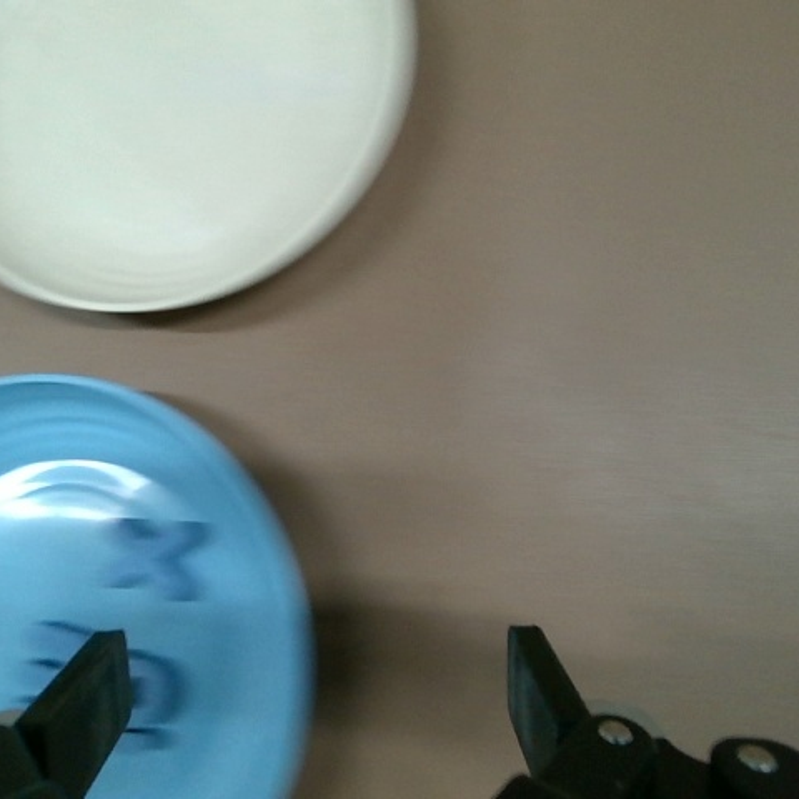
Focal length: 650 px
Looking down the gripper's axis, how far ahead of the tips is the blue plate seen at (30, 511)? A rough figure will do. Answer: 0.08 m
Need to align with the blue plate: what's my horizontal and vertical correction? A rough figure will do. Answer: 0.11 m left / 0.01 m up
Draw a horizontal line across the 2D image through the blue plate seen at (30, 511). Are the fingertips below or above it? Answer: below
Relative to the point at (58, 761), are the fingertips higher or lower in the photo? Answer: higher
